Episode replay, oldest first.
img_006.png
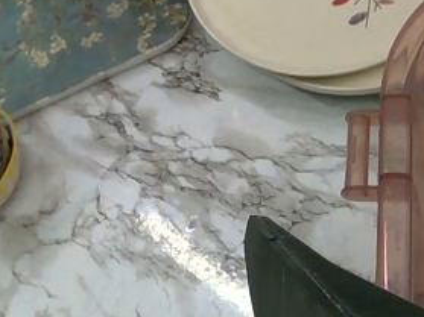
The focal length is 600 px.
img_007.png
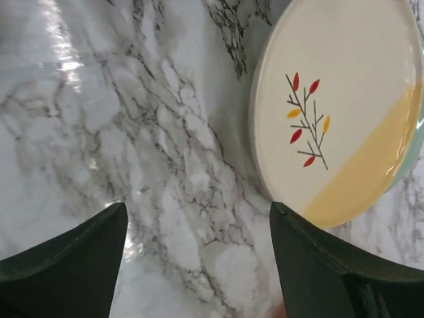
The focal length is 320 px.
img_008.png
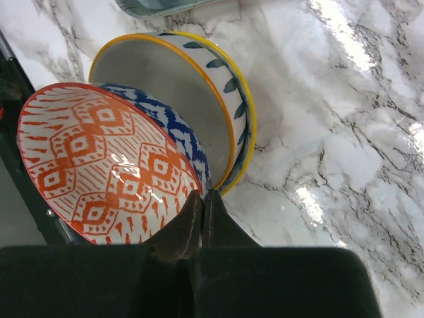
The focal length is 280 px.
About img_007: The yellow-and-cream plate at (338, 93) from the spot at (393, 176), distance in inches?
roughly 4.7 in

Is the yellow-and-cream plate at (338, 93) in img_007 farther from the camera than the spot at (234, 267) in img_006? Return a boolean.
false

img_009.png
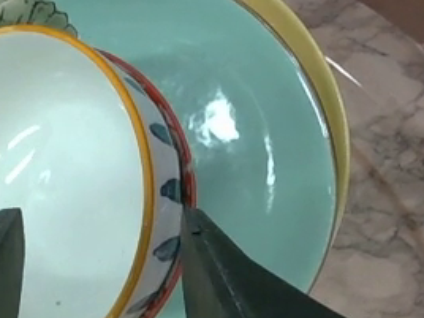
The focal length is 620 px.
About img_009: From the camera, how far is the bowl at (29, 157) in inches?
roughly 8.3 in

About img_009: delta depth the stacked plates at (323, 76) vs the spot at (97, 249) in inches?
roughly 3.9 in

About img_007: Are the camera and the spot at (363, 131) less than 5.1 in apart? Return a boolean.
false

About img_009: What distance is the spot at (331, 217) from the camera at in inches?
roughly 11.1 in

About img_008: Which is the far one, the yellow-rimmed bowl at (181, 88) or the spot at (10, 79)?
the spot at (10, 79)

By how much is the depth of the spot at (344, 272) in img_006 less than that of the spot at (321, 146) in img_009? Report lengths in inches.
6.8 in

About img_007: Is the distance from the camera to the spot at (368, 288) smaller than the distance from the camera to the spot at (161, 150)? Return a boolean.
true

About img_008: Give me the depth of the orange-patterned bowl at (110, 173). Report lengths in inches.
roughly 7.4 in

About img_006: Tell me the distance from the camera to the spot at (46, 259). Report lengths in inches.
roughly 19.3 in

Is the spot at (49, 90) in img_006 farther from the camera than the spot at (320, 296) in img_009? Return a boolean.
true

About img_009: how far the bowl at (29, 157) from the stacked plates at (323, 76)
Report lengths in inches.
roughly 5.9 in

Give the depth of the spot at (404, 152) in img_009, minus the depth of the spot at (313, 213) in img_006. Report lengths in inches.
-3.4 in

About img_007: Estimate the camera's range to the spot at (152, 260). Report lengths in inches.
roughly 9.8 in

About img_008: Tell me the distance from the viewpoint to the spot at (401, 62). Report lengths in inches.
roughly 6.7 in

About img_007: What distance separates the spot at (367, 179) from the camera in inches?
roughly 12.0 in

